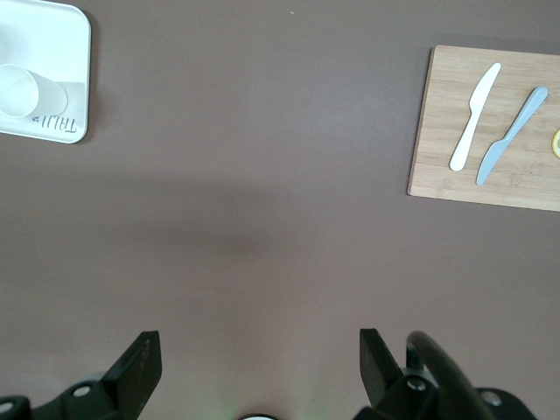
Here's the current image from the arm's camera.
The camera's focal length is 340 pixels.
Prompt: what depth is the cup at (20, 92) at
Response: Roughly 538 mm

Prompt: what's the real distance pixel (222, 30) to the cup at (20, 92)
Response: Roughly 339 mm

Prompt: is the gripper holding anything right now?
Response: no, nothing that i can see

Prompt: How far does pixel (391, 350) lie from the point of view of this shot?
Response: Roughly 641 mm

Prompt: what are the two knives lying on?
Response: the wooden board

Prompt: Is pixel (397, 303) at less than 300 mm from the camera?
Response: No

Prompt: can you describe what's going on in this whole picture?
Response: it's a view down at a plain grey-brown surface, with black gripper parts along the bottom edge. a white tray with a white cup sits in the top left corner, and a wooden board with a white knife and a light blue knife is at the upper right. a bit of something yellow is just visible at the right edge of the board.

